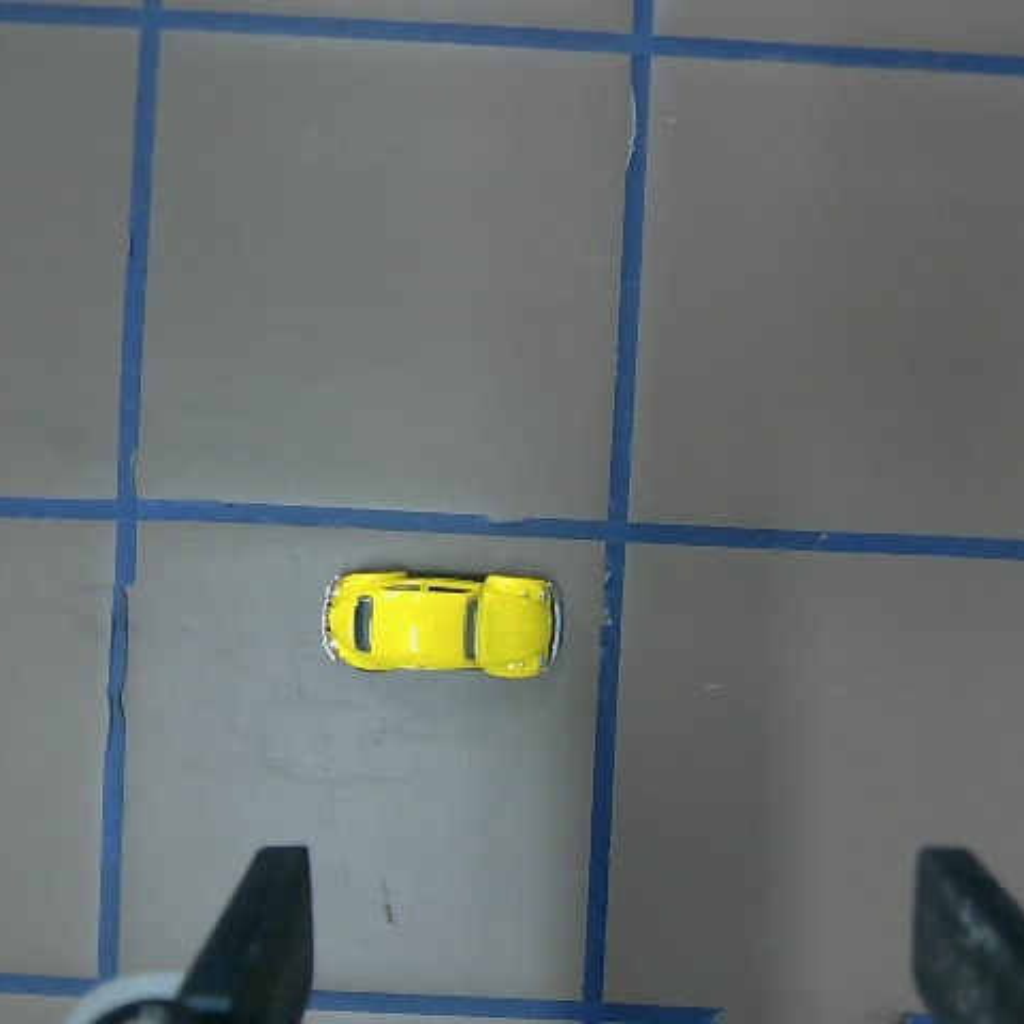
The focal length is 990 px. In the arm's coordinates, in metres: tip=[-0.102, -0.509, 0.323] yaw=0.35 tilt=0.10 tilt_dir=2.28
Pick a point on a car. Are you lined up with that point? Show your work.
Car: pixel (387, 619)
Spot straight below the gripper: (579, 624)
Offset right in the image ≈ -0.090 m
Offset up in the image ≈ 0.007 m
Image right, in the arm's axes = (cos(yaw), sin(yaw)) = (cos(0.35), sin(0.35)) = (0.939, 0.343)
Image up, in the arm's axes = (-sin(yaw), cos(yaw)) = (-0.343, 0.939)
Move = offset right * image right + offset up * image up = -0.090 * (0.939, 0.343) + 0.007 * (-0.343, 0.939) = (-0.087, -0.024) m
Target = tip + move = (-0.102, -0.509) + (-0.087, -0.024) = (-0.189, -0.533) m
Distance to move = sqrt((-0.087)^2 + (-0.024)^2) = 0.090 m
Lined up (within 0.02 m)? 0.090 >= 0.02, so no
